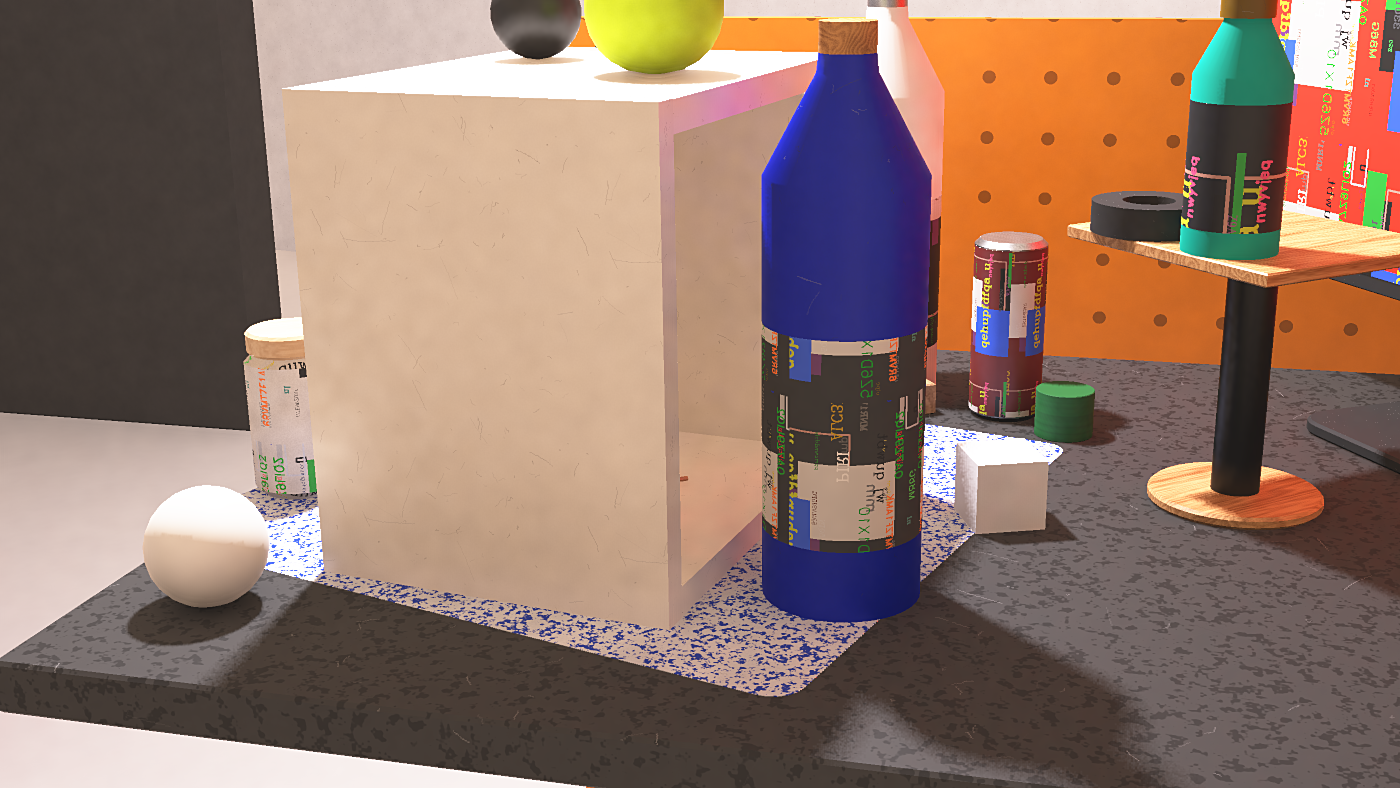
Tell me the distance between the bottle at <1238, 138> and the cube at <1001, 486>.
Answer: about 24.2 cm
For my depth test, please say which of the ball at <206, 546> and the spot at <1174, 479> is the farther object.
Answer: the spot at <1174, 479>
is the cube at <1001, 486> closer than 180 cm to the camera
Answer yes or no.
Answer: yes
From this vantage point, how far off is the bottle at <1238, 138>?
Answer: about 88.5 cm
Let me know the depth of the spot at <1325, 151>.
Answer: about 122.0 cm
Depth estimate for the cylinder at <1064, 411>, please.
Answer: about 113.0 cm
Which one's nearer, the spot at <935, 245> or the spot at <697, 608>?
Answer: the spot at <697, 608>
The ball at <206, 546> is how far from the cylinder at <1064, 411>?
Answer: about 59.4 cm
